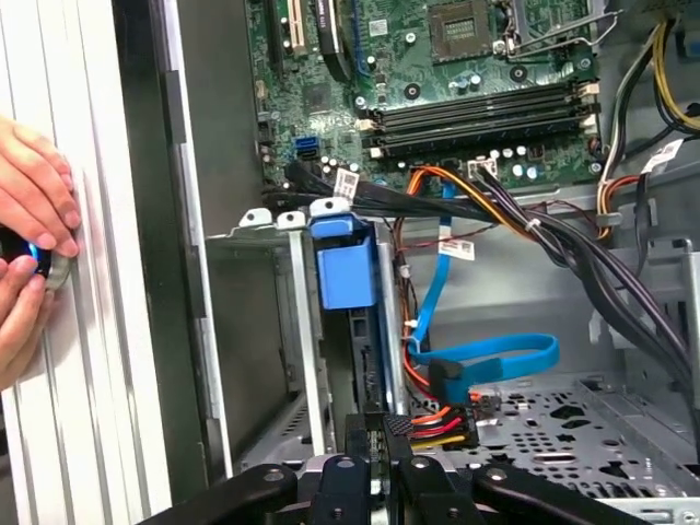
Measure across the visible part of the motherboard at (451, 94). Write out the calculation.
Real size ≈ 24.3 cm
Edges: (255, 94), (596, 94)
Size in pixels = 596 - 255 = 341 px
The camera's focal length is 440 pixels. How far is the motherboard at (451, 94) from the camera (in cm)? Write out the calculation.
Distance = focal length · real size / size in pixels = 440 · 24.3 / 341 = 31.4 cm
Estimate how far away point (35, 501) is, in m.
0.409
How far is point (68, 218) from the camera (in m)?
0.380
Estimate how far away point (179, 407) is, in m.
0.186
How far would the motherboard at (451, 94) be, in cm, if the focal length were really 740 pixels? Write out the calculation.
Distance = focal length · real size / size in pixels = 740 · 24.3 / 341 = 52.7 cm
